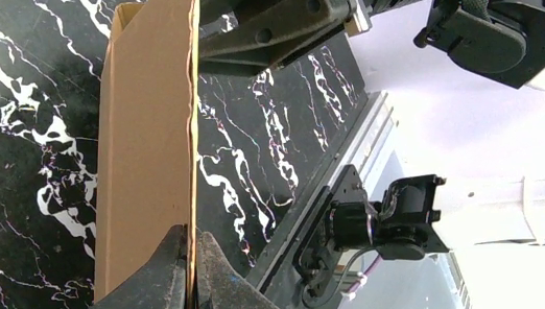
Operator: I want the one farther from the camera, the point at (376, 42) or the point at (318, 206).
Robot: The point at (376, 42) is more distant.
Operator: Could you work out the distance between the point at (538, 3) and the point at (318, 206)? I need it in meters.
Robot: That's roughly 0.360 m.
Operator: Quick check: how far is the point at (116, 306) from the point at (384, 86)? I need it in meters.
Robot: Roughly 0.768 m.
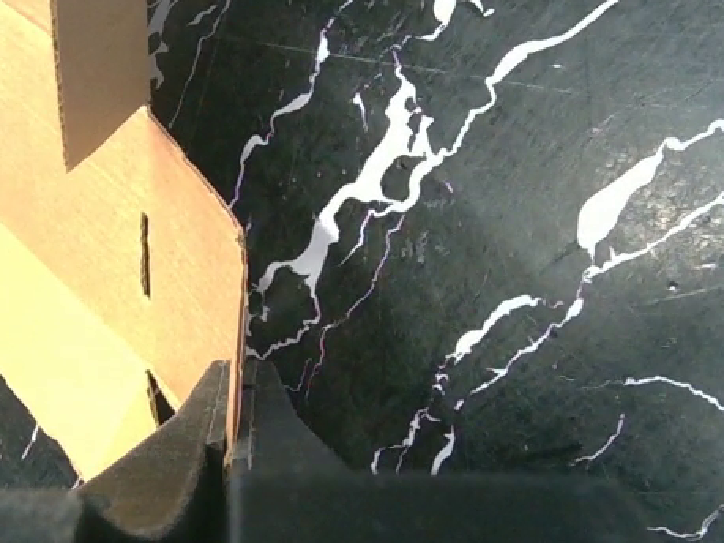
Operator: I want the one farther from the camera, the point at (333, 501) or the point at (622, 5).
Robot: The point at (622, 5) is more distant.
Operator: Could you work out the distance between the point at (491, 398) and the point at (346, 7)? I need it in meters.
Robot: That's roughly 0.118 m.
Operator: Quick check: how far is the point at (622, 5) from the point at (333, 501)? I need it in meters.
Robot: Roughly 0.169 m.
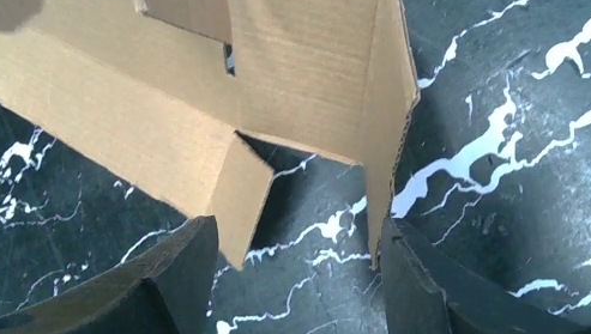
Operator: I want the one farther from the camera, the point at (88, 96) or the point at (571, 8).
Robot: The point at (88, 96) is more distant.
Operator: Could you work out the distance between the point at (79, 180) and the point at (88, 96)? I need it in meters.
Robot: That's roughly 0.043 m.
Operator: Quick check: how far is the point at (410, 205) from the point at (409, 248)? I need it in meters.
Robot: Roughly 0.095 m.
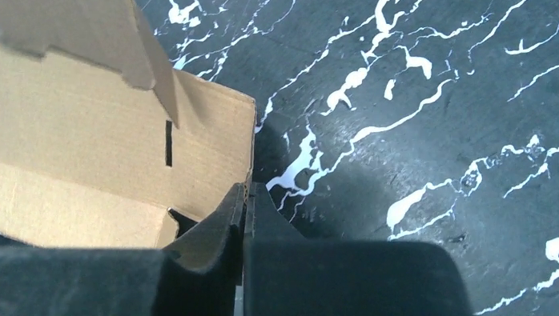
Operator: I want the one farther from the camera, the point at (64, 31) or the point at (146, 231).
Robot: The point at (146, 231) is more distant.
Operator: Could you work out the distance between the point at (540, 63) and the point at (467, 12)? I need it in meters.
Robot: That's roughly 0.044 m.
Operator: Quick check: how far is the point at (146, 231) from the point at (64, 31)? I need it in meters.
Robot: Roughly 0.140 m.
